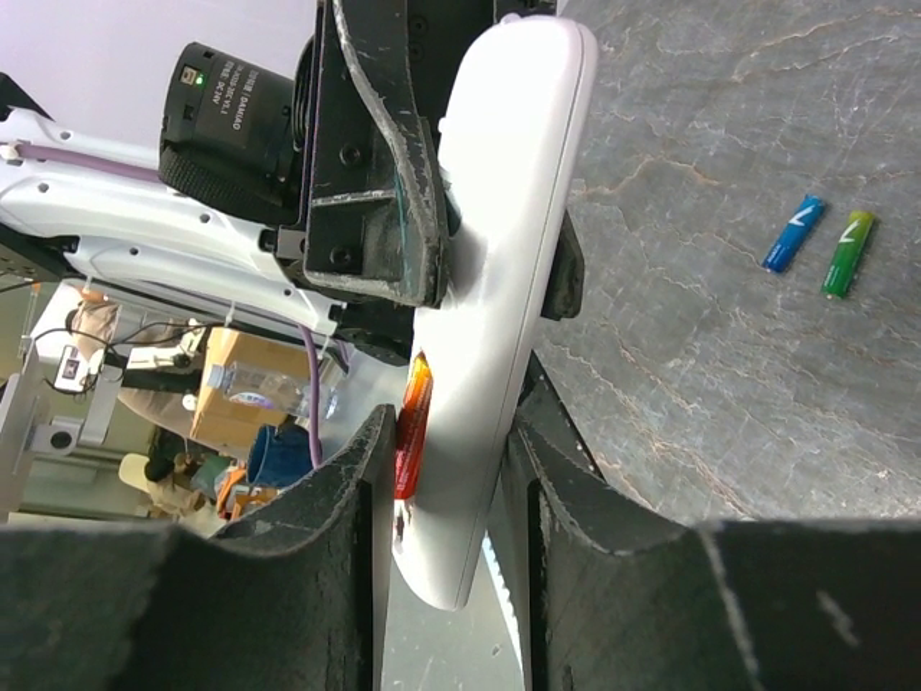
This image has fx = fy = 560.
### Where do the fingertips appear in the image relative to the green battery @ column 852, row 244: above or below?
Below

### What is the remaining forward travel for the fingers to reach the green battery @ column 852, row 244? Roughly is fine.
About 12 cm

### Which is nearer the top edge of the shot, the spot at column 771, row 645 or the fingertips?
The fingertips

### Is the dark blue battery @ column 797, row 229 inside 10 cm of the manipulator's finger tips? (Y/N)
N

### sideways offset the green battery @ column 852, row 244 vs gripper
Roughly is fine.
Right 19 cm

